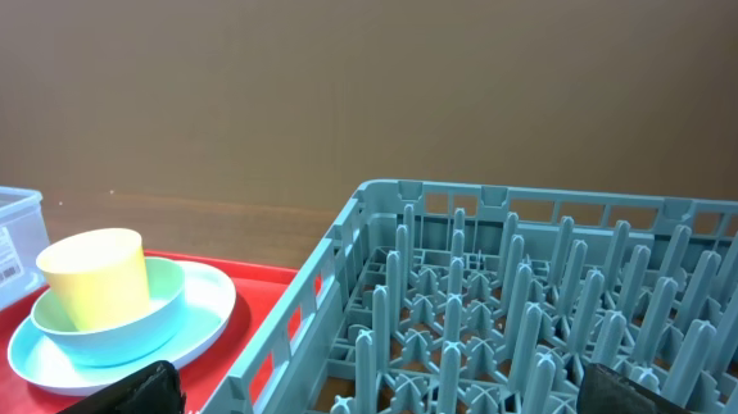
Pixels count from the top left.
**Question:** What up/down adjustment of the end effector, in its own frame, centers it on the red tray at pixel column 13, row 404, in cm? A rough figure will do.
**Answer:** down 18

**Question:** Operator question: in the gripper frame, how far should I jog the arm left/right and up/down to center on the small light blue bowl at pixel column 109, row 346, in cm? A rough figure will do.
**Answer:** left 21, down 14

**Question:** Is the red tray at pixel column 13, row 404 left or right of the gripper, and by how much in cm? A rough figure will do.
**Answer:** left 28

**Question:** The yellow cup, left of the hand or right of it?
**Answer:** left

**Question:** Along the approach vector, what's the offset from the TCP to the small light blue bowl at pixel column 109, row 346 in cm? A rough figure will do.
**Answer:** 18

